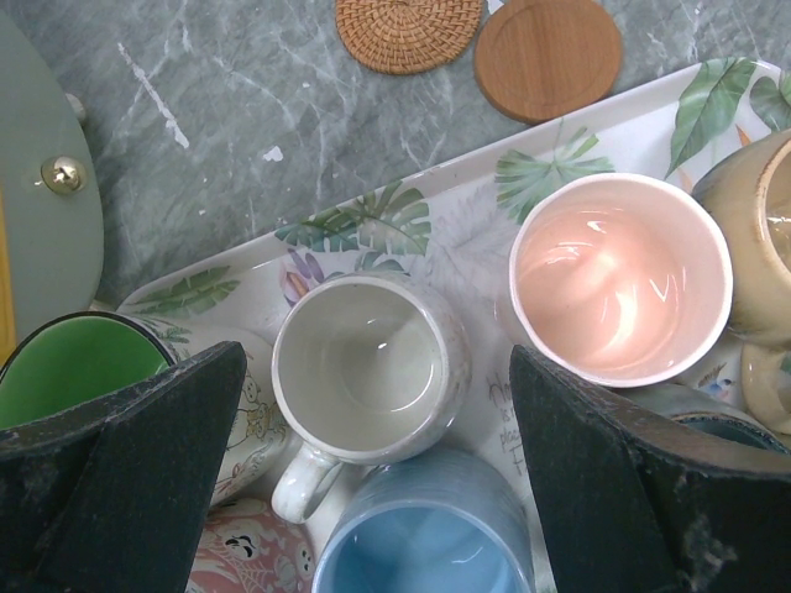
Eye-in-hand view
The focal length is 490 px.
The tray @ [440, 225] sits 16.5 centimeters from the gripper's fingertips.
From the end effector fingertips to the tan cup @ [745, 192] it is 16.3 centimeters.
